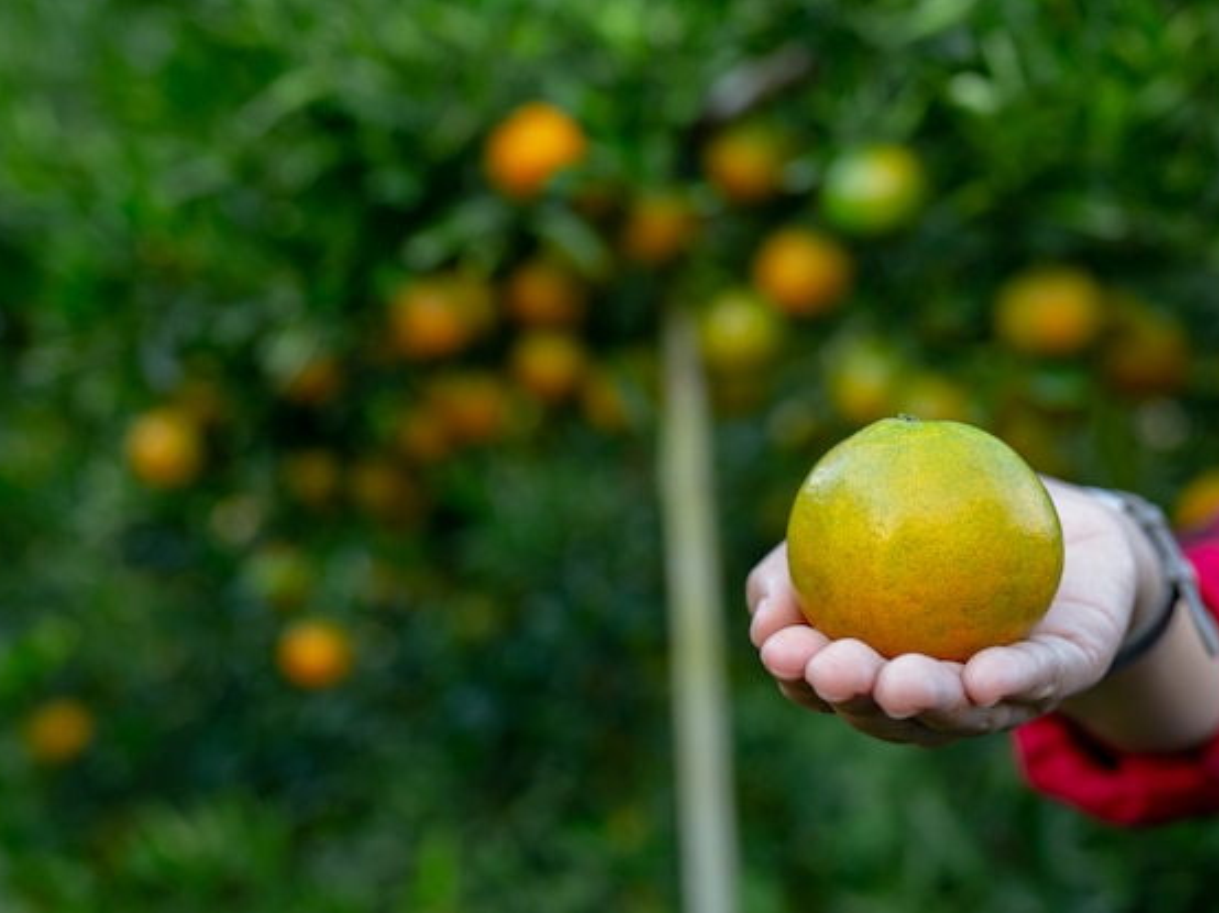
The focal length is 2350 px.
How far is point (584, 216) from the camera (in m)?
0.967
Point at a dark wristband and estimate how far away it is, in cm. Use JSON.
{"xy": [1171, 579], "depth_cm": 68.4}
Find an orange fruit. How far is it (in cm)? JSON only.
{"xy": [925, 540], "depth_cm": 59.4}
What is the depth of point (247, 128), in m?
0.955
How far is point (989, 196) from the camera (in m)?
0.903
